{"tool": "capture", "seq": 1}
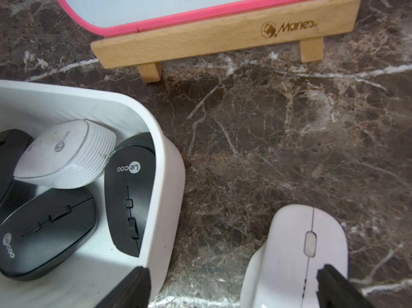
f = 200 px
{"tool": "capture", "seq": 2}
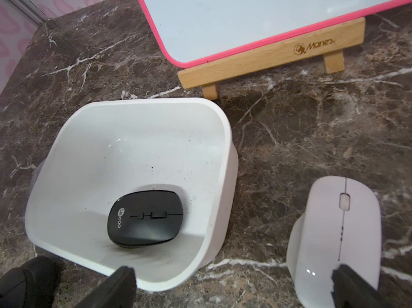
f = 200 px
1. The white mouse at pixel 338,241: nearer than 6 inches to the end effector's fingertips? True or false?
true
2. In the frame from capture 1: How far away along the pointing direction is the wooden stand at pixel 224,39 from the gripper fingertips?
approx. 4.2 inches
